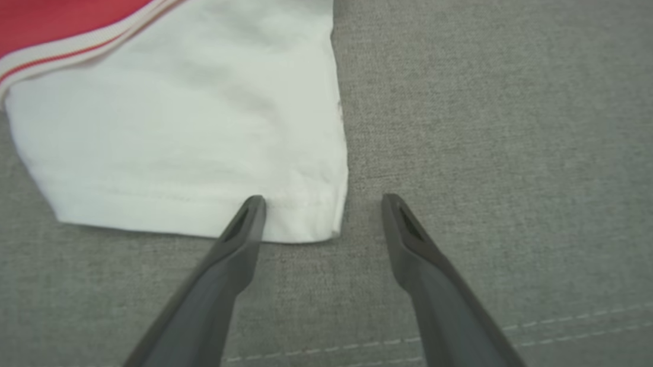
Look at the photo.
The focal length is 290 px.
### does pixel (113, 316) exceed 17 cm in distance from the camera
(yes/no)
No.

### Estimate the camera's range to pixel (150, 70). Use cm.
Approximately 11.8 cm.

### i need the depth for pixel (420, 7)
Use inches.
Approximately 5.5 in.

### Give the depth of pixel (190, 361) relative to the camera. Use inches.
Approximately 2.2 in.

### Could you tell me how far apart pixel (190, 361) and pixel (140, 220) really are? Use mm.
Approximately 66 mm.

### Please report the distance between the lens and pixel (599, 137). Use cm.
Approximately 11.6 cm.

